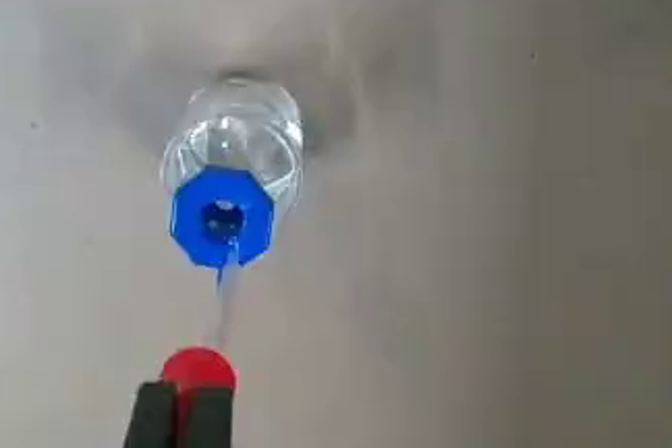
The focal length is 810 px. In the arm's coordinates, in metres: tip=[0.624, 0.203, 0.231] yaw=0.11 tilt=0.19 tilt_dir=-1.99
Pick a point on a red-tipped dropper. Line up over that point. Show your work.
Red-tipped dropper: at (196, 370)
Spot straight below the gripper: (241, 208)
Gap right in the picture ≈ 0.002 m
Gap up in the picture ≈ 0.011 m (measured parallel to the ground, though from here the point appears below the landing spot)
Picture right, in the arm's axes = (cos(yaw), sin(yaw)) = (cos(0.11), sin(0.11)) = (0.994, 0.110)
Picture up, in the arm's axes = (-sin(yaw), cos(yaw)) = (-0.110, 0.994)
Move = gap right · picture right + gap up · picture up = 0.002 · (0.994, 0.110) + 0.011 · (-0.110, 0.994) = (0.001, 0.011) m
Target = tip + move = (0.624, 0.203) + (0.001, 0.011) = (0.625, 0.214) m
Distance to move = √(0.001² + 0.011²) = 0.011 m
Lined up already (within 0.02 m)? 0.011 < 0.02, so yes
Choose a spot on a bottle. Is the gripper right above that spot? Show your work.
Bottle: at (231, 177)
Spot straight below the gripper: (241, 208)
Gap right in the picture ≈ -0.003 m
Gap up in the picture ≈ 0.010 m
Picture right, in the arm's axes = (cos(yaw), sin(yaw)) = (cos(0.11), sin(0.11)) = (0.994, 0.110)
Picture up, in the arm's axes = (-sin(yaw), cos(yaw)) = (-0.110, 0.994)
Move = gap right · picture right + gap up · picture up = -0.003 · (0.994, 0.110) + 0.010 · (-0.110, 0.994) = (-0.004, 0.010) m
Target = tip + move = (0.624, 0.203) + (-0.004, 0.010) = (0.620, 0.213) m
Distance to move = √((-0.004)² + 0.010²) = 0.011 m
Lined up (within 0.02 m)? 0.011 < 0.02, so yes
